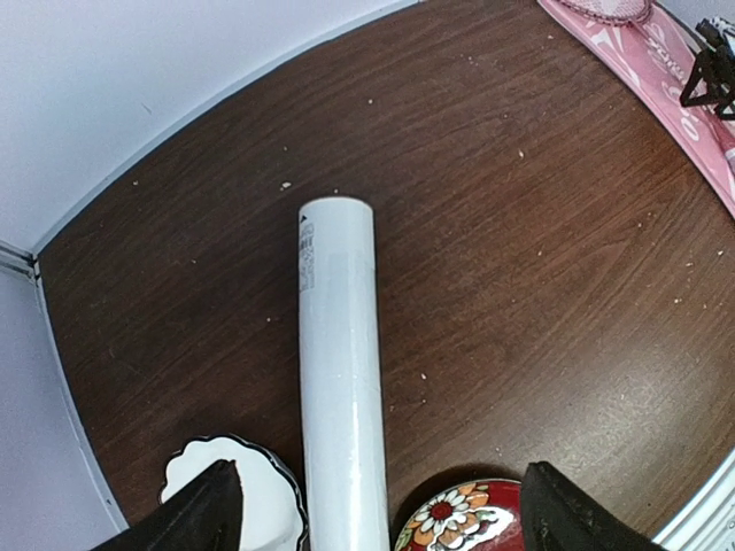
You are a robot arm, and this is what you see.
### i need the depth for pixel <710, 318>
Its depth is about 12.4 in.

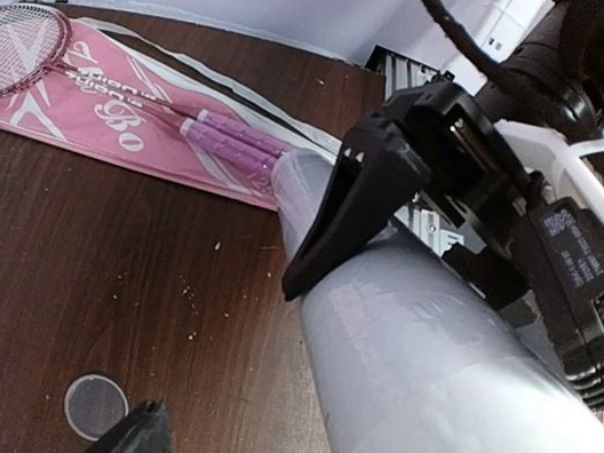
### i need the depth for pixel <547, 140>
Its depth is about 3.8 in.

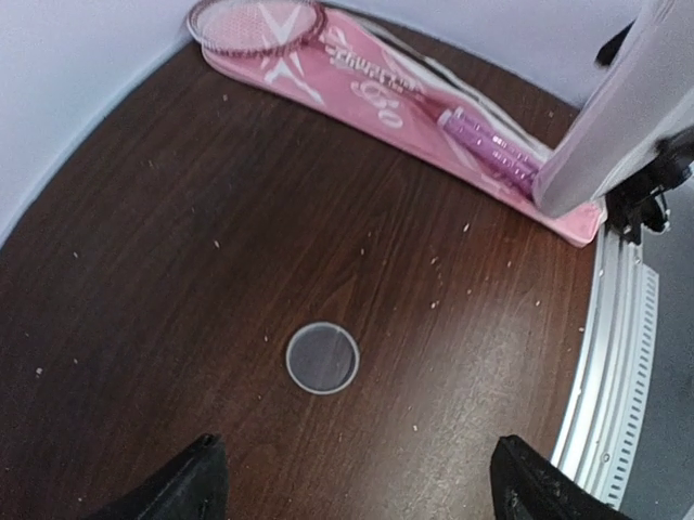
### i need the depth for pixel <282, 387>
Its depth is about 12.5 in.

